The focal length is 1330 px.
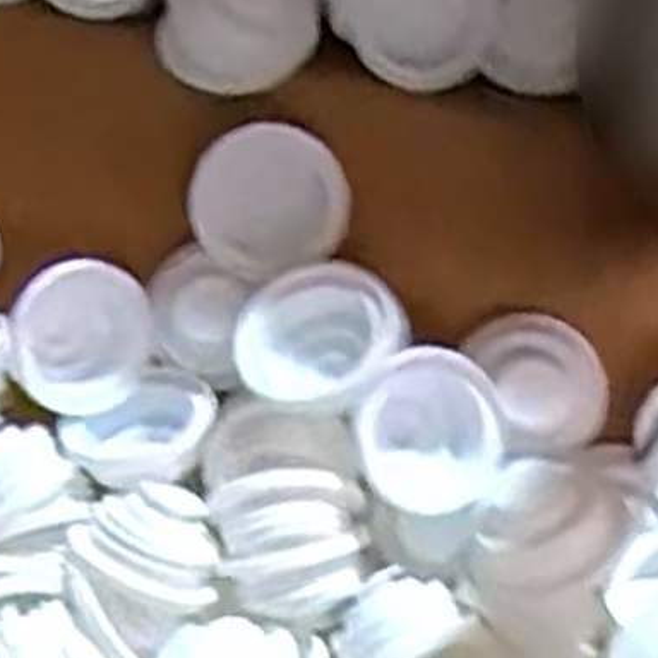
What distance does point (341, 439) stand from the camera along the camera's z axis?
609 mm

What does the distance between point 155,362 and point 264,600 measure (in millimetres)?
131

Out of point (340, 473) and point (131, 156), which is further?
point (131, 156)

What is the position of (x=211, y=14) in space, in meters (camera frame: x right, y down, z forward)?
(-0.054, -0.145, 0.621)

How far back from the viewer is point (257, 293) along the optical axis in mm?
631

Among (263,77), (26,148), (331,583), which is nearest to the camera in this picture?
(331,583)

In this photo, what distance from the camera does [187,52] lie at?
2.094 feet

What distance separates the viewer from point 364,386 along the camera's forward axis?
59.5 cm

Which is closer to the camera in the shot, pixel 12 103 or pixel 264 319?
pixel 264 319

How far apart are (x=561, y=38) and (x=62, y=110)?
27.2 cm

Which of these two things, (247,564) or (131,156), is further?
(131,156)

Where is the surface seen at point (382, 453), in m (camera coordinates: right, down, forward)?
(0.025, 0.058, 0.619)

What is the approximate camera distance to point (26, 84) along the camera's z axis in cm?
72.7

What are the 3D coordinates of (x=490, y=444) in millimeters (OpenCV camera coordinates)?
(75, 54, 617)

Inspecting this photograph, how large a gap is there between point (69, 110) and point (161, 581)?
0.283 meters

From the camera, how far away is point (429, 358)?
0.607 metres

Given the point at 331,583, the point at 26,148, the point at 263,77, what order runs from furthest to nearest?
the point at 26,148
the point at 263,77
the point at 331,583

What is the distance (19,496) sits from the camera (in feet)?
2.004

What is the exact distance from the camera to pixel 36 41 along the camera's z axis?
701 millimetres

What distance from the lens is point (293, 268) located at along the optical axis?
0.627 metres

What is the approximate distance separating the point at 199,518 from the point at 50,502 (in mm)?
70

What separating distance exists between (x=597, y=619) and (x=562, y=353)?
12.6cm

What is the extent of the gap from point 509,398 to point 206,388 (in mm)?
149
